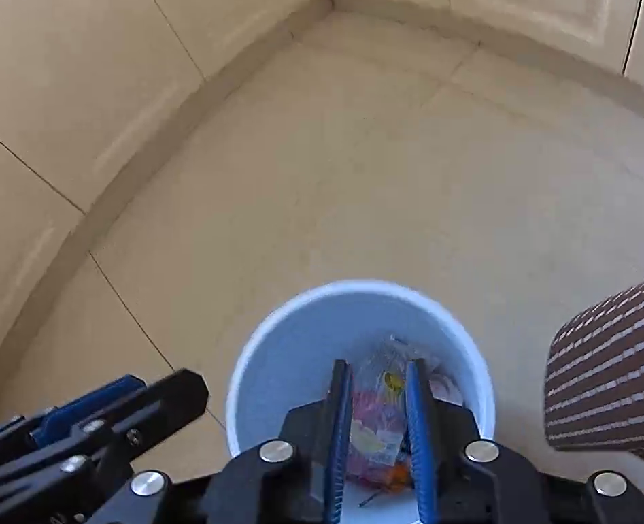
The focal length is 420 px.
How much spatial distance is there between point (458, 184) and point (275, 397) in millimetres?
477

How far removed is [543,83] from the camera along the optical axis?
732mm

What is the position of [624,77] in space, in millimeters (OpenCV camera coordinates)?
(552, -353, 579)

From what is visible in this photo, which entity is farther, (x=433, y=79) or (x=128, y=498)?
(x=433, y=79)

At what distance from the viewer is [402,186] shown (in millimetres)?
724

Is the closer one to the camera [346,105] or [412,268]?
[412,268]

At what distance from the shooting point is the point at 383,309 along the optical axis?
0.401 metres

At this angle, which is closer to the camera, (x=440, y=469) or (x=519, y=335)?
(x=440, y=469)

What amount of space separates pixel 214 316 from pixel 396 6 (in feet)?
2.719

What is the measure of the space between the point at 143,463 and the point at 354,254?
21.35 inches

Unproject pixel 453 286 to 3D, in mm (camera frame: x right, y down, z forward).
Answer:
(200, 37, 622)

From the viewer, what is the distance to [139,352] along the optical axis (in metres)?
0.754

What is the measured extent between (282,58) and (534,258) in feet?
2.614

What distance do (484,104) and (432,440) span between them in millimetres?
815

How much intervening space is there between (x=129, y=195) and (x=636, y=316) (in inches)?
39.68

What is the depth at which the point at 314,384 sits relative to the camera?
1.585 feet

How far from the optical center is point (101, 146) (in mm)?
817

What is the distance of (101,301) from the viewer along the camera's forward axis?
33.29 inches

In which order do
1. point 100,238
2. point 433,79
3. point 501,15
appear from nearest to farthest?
point 501,15 < point 433,79 < point 100,238

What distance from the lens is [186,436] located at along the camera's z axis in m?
0.652

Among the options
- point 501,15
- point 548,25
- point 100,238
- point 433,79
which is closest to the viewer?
point 548,25

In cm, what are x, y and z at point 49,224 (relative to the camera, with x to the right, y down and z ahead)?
(-62.4, -8.3, 80.6)

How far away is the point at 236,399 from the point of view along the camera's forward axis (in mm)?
381
